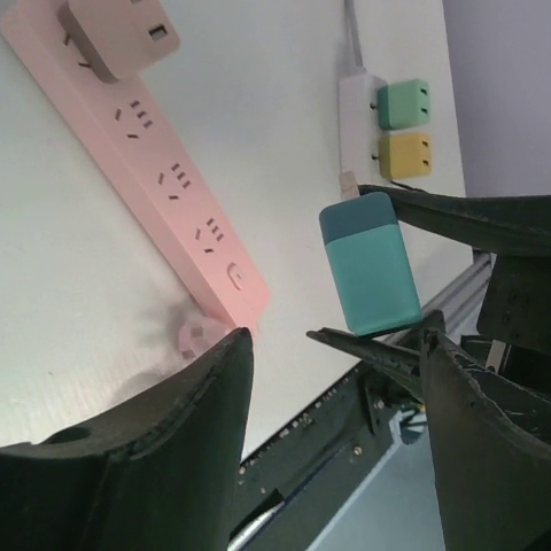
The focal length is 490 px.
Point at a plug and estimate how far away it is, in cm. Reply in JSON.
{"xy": [404, 96], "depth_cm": 46.9}
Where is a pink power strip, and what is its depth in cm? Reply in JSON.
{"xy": [110, 111], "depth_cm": 27.1}
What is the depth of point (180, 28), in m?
0.340
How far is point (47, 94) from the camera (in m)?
0.267
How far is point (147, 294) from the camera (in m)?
0.324
